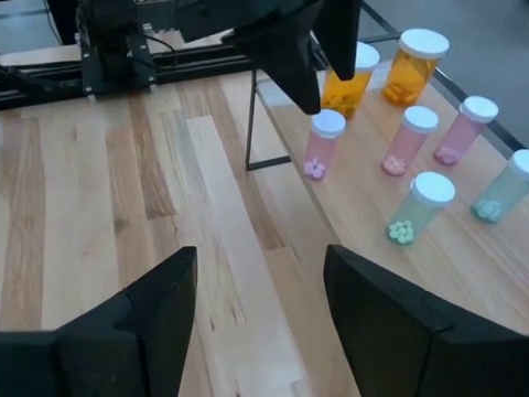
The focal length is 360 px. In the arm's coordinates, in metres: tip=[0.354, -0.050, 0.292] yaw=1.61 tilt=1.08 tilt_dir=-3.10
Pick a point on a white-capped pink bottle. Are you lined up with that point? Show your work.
White-capped pink bottle: at (477, 115)
Where the gripper would land, going straight down: below the picture
Offset right in the picture ≈ 0.191 m
Offset up in the picture ≈ 0.186 m
Picture right, in the arm's axes = (cos(yaw), sin(yaw)) = (cos(1.61), sin(1.61)) = (-0.039, 0.999)
Picture up, in the arm's axes = (-sin(yaw), cos(yaw)) = (-0.999, -0.039)
Move = offset right × picture right + offset up × picture up = 0.191 × (-0.039, 0.999) + 0.186 × (-0.999, -0.039) = (-0.193, 0.184) m
Goal = tip + move = (0.354, -0.050) + (-0.193, 0.184) = (0.161, 0.134) m
Distance to move = √((-0.193)² + 0.184²) = 0.267 m
Lined up (within 0.02 m)? 0.267 ≥ 0.02, so no
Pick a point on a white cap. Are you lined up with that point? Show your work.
White cap: at (423, 43)
Where the gripper would land, going straight down: below the picture
Offset right in the picture ≈ 0.176 m
Offset up in the picture ≈ 0.283 m
Picture right, in the arm's axes = (cos(yaw), sin(yaw)) = (cos(1.61), sin(1.61)) = (-0.039, 0.999)
Picture up, in the arm's axes = (-sin(yaw), cos(yaw)) = (-0.999, -0.039)
Move = offset right × picture right + offset up × picture up = 0.176 × (-0.039, 0.999) + 0.283 × (-0.999, -0.039) = (-0.290, 0.165) m
Goal = tip + move = (0.354, -0.050) + (-0.290, 0.165) = (0.064, 0.115) m
Distance to move = √((-0.290)² + 0.165²) = 0.334 m
Lined up (within 0.02 m)? 0.334 ≥ 0.02, so no
